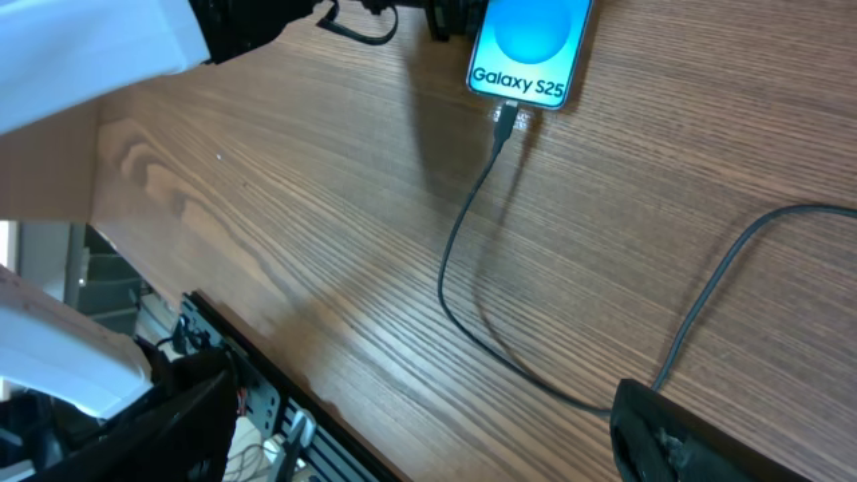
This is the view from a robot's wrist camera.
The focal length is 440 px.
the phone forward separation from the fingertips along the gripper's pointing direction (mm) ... 253
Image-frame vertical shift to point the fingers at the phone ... up
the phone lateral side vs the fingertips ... right
